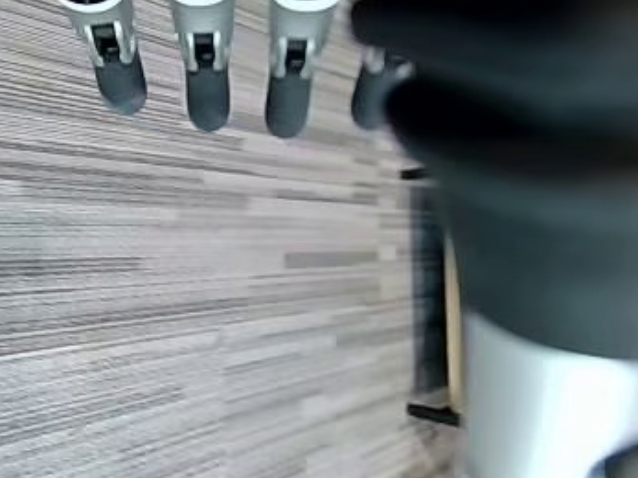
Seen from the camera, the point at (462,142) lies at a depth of 0.066 m.
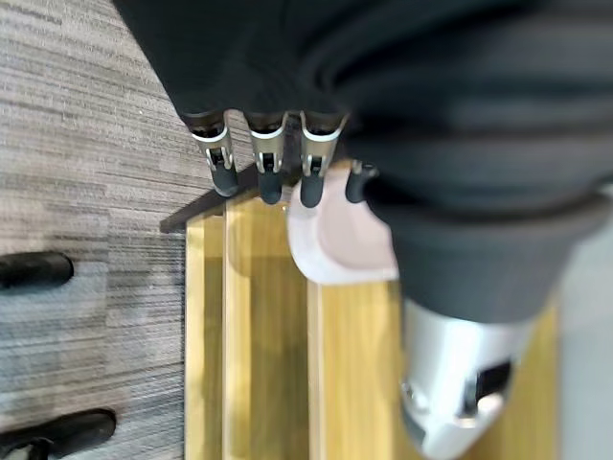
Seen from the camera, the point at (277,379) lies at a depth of 0.401 m.
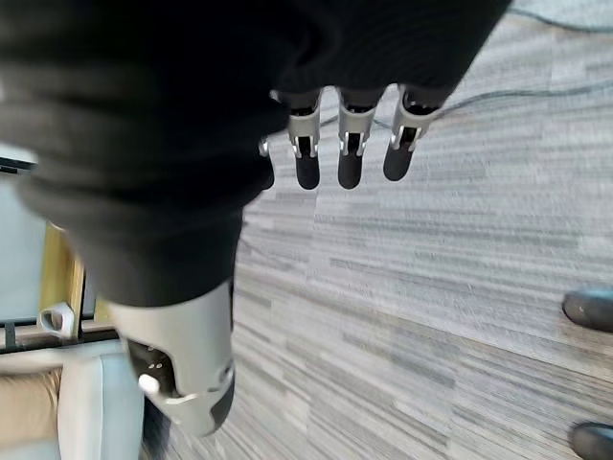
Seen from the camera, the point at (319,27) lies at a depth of 0.055 m.
